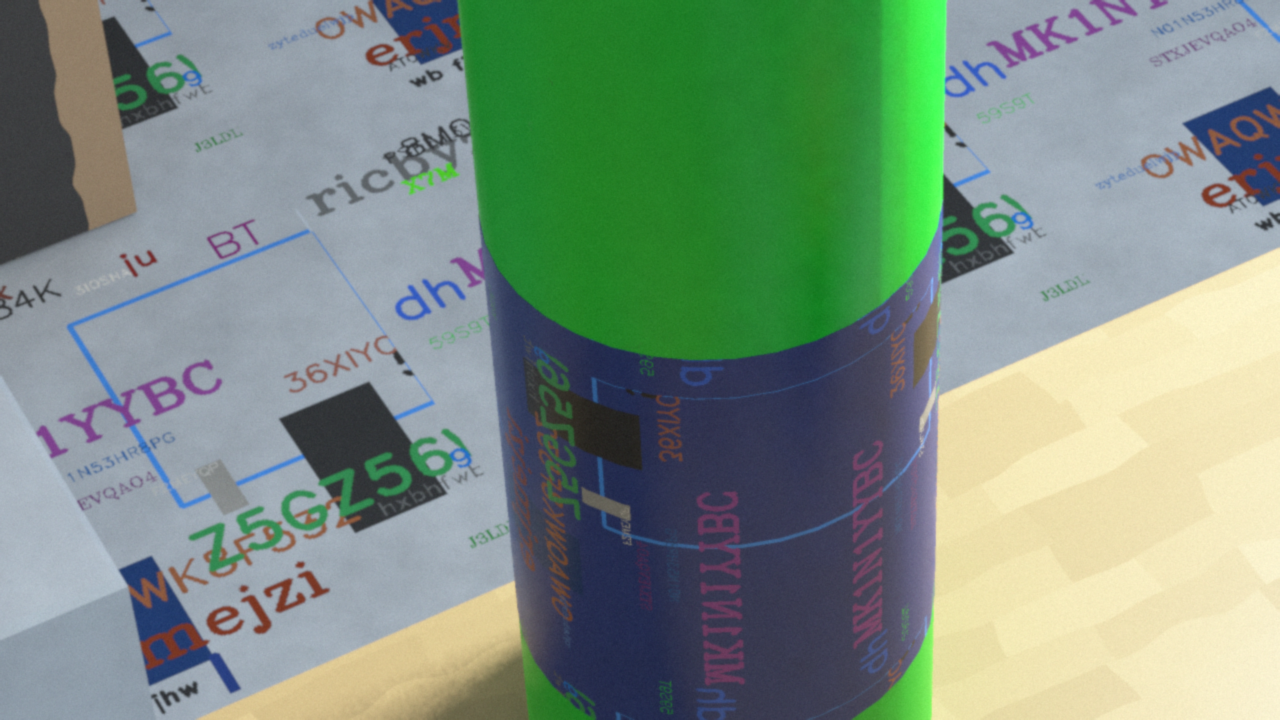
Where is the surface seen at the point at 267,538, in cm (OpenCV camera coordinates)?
(-20.3, 9.7, 210.5)

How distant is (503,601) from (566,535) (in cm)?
11.6

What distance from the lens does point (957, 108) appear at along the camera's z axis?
232.2 cm

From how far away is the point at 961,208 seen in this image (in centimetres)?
226.2

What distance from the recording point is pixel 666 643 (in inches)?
30.06

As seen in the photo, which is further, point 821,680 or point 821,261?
point 821,680

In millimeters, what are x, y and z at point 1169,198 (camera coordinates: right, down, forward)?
(309, -94, 2261)

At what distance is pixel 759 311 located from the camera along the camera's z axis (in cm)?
69.6

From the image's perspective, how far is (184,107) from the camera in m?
2.352

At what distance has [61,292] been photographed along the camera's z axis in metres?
2.245

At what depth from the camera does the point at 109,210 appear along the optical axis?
7.454 feet

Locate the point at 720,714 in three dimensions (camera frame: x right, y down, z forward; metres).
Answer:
(0.016, 0.071, 0.777)

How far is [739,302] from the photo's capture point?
0.694 meters

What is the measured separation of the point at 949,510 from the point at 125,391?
1.353 meters

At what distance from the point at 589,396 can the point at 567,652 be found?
0.084 metres

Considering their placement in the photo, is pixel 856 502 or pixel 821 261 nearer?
pixel 821 261

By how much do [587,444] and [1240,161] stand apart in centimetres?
159.7

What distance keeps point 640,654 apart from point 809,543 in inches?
1.83

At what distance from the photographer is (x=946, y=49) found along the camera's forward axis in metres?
2.359

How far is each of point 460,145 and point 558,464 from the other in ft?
5.201
